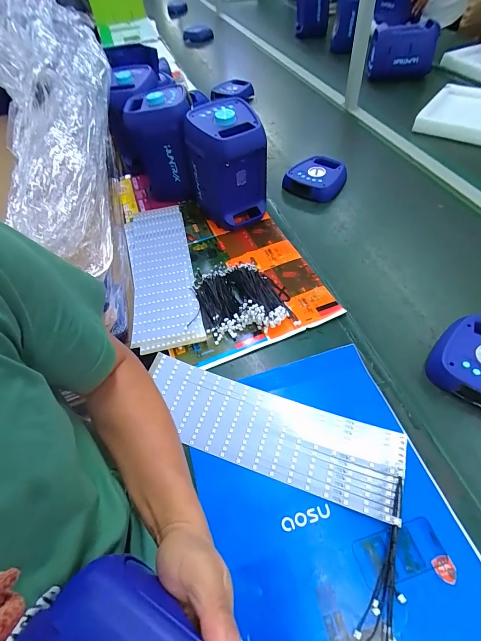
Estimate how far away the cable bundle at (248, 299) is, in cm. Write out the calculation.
Endpoints: (202, 322), (289, 298)
True size ≈ 19.9 cm
Size in the image = √((289 − 202)² + (322 − 298)²) = 90 px
Focal length ≈ 310 px
Distance from the camera = focal length × true size / size in the image = 310 × 19.9 / 90 = 68.5 cm
